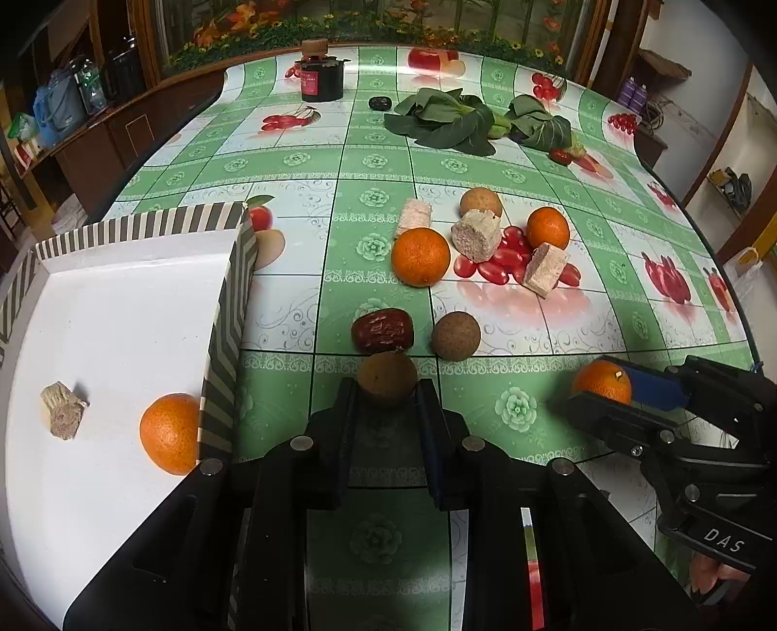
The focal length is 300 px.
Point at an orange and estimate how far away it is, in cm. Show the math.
Pixel: (419, 253)
Edges: (420, 227), (420, 287)
Size in pixels = 287 - 227 = 60 px
Real size ≈ 3.0 cm
Distance = focal length * real size / size in pixels = 300 * 3.0 / 60 = 15.0 cm
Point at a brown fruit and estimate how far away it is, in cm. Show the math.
Pixel: (457, 331)
Edges: (453, 360), (460, 311)
Size in pixels = sqrt((460 - 453)^2 + (360 - 311)^2) = 49 px
Real size ≈ 2.2 cm
Distance = focal length * real size / size in pixels = 300 * 2.2 / 49 = 13.5 cm
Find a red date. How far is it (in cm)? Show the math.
Pixel: (384, 329)
Edges: (351, 335), (413, 326)
Size in pixels = sqrt((413 - 351)^2 + (335 - 326)^2) = 63 px
Real size ≈ 2.7 cm
Distance = focal length * real size / size in pixels = 300 * 2.7 / 63 = 12.9 cm
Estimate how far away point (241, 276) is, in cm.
13.1
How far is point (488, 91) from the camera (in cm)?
35.5
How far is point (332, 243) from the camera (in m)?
0.173
